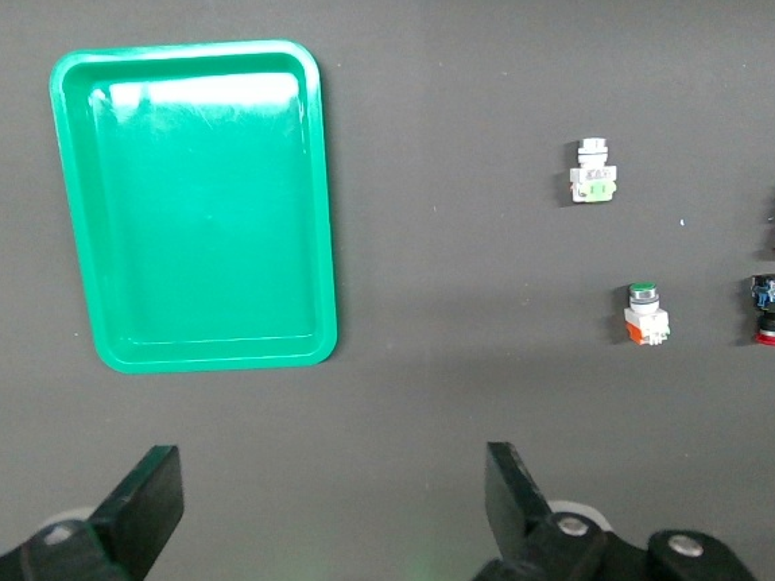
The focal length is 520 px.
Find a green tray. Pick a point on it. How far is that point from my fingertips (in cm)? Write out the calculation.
Where the fingertips would meet: at (335, 478), depth ≈ 16.4 cm
Green tray: at (192, 146), depth ≈ 54.4 cm
Ahead = object depth - fingertip depth = 54.4 - 16.4 = 38.0 cm
Right of the fingertips ≈ -17.4 cm
Down from the fingertips ≈ -20.3 cm
Distance = √(ahead² + right² + down²) = √(38.0² + (-17.4)² + (-20.3)²) = 46.5 cm
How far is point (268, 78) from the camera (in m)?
0.529
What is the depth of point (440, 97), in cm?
53.3
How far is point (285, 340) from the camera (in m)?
0.589
